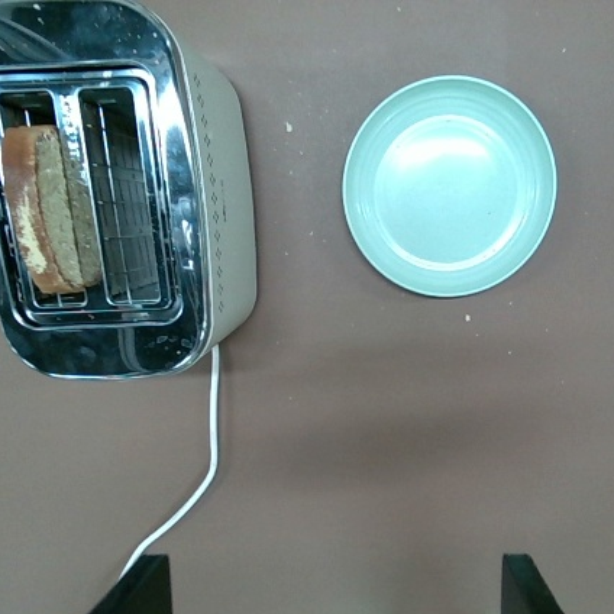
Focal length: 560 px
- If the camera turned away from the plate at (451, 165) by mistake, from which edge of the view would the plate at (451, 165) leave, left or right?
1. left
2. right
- 2
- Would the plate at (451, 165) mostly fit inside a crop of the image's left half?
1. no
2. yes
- 1
